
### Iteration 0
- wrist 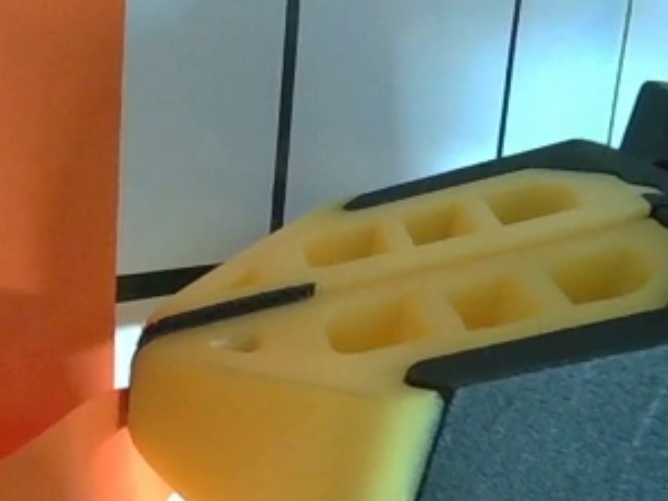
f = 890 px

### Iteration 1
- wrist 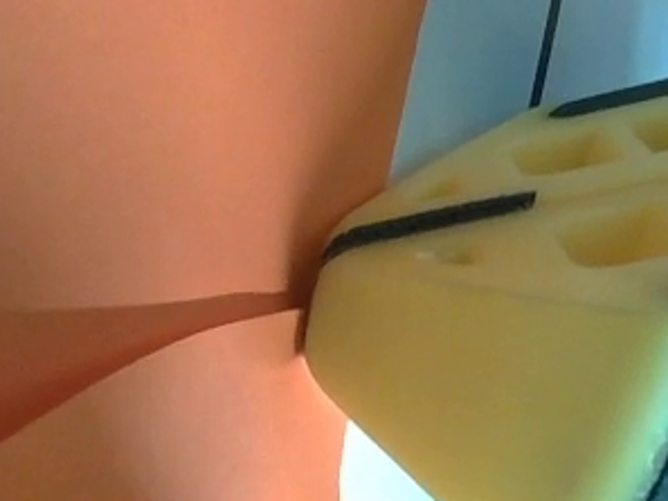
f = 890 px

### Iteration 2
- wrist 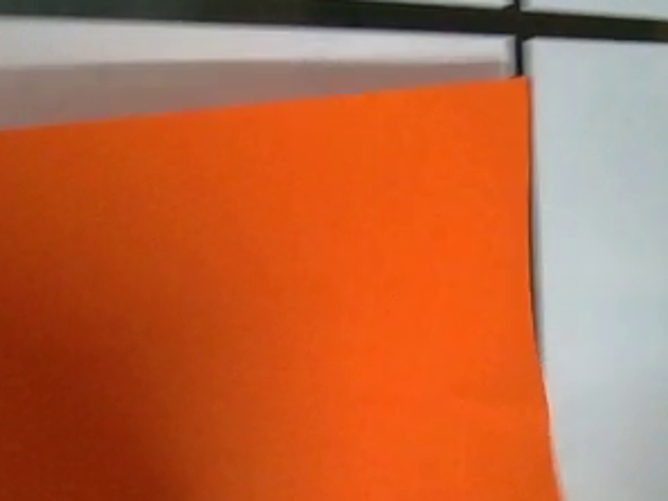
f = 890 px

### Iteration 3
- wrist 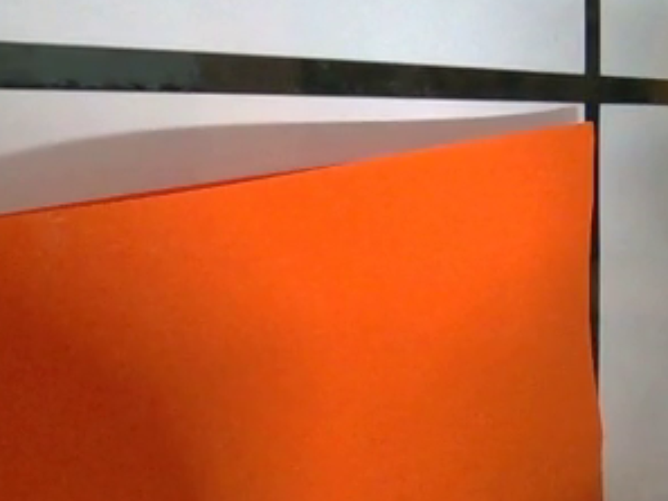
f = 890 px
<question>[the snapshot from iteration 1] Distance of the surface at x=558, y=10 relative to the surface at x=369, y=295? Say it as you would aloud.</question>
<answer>Three inches</answer>
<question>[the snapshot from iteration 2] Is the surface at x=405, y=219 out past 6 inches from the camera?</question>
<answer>No</answer>
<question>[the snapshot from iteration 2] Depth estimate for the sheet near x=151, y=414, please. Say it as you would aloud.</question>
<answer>Three inches</answer>
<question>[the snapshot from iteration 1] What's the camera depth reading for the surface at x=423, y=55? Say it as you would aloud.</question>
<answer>Four inches</answer>
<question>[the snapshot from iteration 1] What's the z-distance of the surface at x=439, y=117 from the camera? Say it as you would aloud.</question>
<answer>Five inches</answer>
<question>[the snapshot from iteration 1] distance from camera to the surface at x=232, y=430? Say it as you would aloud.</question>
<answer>Four inches</answer>
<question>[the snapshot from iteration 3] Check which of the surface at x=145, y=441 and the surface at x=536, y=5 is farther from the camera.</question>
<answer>The surface at x=536, y=5</answer>
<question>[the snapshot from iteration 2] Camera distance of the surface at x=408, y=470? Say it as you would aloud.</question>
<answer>Four inches</answer>
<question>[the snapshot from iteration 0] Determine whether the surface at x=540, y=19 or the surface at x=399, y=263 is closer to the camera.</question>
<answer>The surface at x=399, y=263</answer>
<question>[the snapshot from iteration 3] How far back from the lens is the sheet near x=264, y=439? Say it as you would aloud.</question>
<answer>Four inches</answer>
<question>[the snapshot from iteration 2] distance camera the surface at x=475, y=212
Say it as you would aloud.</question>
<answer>Five inches</answer>
